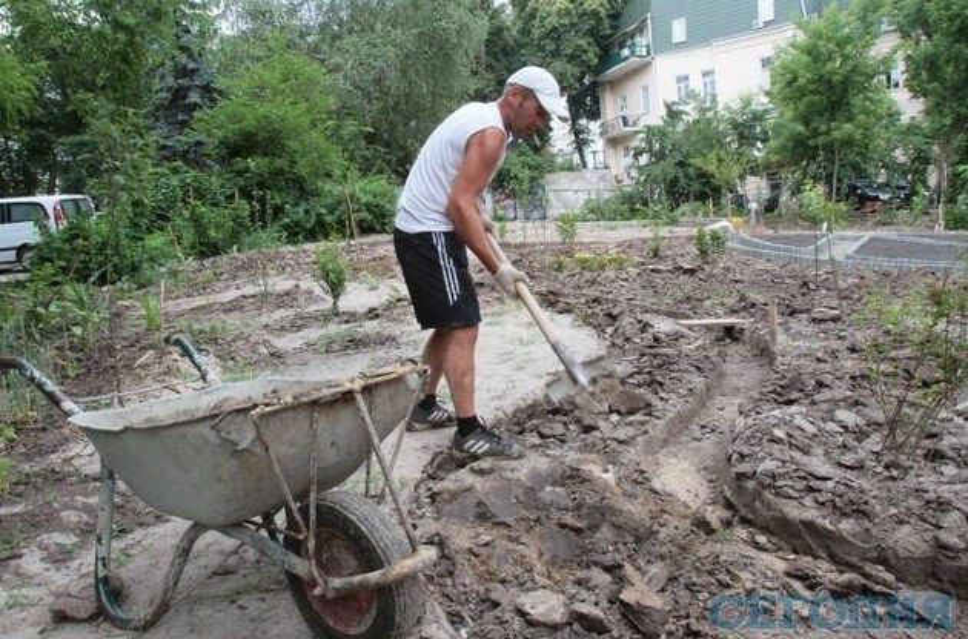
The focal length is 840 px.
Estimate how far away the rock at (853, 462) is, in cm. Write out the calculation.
Edges: (837, 460), (866, 462)
Physical span ≈ 11.8 cm
Span in the image = sqrt((866 - 837)^2 + (462 - 460)^2) = 29 px
Depth = focal length * physical span / span in the image = 840 * 11.8 / 29 = 341.8 cm
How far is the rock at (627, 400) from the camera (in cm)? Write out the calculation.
Edges: (609, 396), (651, 405)
Physical span ≈ 22.5 cm
Span in the image = sqrt((651 - 609)^2 + (405 - 396)^2) = 43 px
Depth = focal length * physical span / span in the image = 840 * 22.5 / 43 = 439.5 cm
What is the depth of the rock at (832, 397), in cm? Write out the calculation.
Edges: (812, 397), (851, 393)
Physical span ≈ 20.2 cm
Span in the image = sqrt((851 - 812)^2 + (397 - 393)^2) = 39 px
Depth = focal length * physical span / span in the image = 840 * 20.2 / 39 = 435.1 cm
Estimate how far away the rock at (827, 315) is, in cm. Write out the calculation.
Edges: (809, 314), (841, 314)
Physical span ≈ 24.2 cm
Span in the image = 841 - 809 = 32 px
Depth = focal length * physical span / span in the image = 840 * 24.2 / 32 = 635.2 cm
